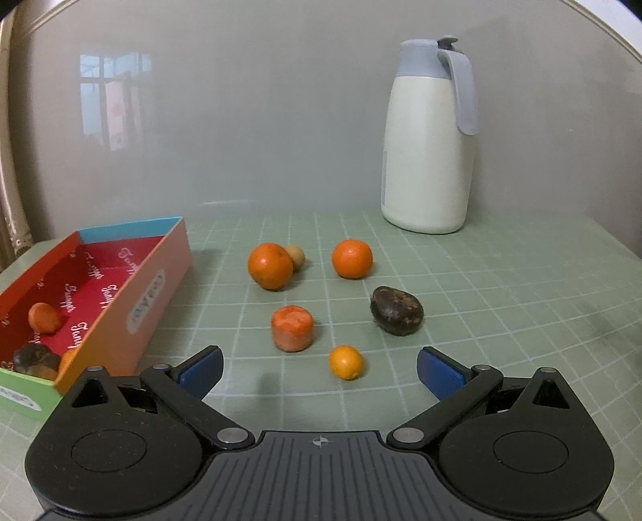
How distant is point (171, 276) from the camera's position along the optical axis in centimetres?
25.8

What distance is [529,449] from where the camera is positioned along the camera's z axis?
0.046m

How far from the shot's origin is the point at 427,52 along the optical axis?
0.269 meters

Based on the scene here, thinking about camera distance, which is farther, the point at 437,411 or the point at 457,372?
the point at 457,372

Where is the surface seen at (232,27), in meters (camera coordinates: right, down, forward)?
(-0.138, -0.388, 0.330)

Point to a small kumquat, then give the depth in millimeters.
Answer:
[346, 362], 174 millimeters

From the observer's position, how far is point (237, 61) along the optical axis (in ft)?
1.191

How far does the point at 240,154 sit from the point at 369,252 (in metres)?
0.291

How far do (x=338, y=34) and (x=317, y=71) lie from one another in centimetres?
7.4

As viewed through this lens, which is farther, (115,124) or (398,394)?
(115,124)

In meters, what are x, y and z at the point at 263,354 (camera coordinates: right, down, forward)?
(-0.041, 0.054, 0.203)

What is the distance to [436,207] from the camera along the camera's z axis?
35.7 centimetres

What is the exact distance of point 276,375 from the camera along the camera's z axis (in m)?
0.187

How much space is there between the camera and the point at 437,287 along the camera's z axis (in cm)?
27.1

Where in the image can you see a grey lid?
(420, 60)

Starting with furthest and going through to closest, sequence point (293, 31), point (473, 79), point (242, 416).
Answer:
point (293, 31) > point (473, 79) > point (242, 416)

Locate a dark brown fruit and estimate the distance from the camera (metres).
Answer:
[396,316], 0.203 metres

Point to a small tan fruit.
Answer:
(296, 257)

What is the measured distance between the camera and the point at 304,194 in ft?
1.560

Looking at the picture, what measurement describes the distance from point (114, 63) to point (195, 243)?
38.7cm

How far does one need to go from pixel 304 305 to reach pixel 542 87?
23.51 inches

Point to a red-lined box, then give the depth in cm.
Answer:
[155, 281], 22.2 cm
